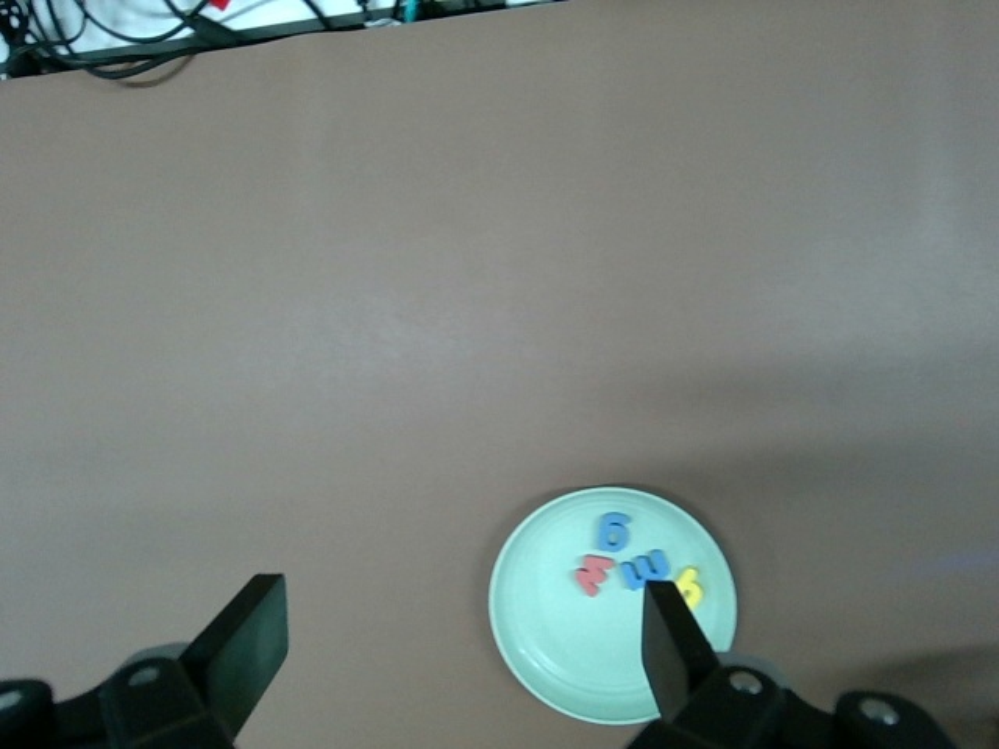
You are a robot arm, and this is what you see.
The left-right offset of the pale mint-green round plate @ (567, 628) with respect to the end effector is 6.4 cm right.
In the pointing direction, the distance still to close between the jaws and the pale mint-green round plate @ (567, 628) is 34.4 cm.
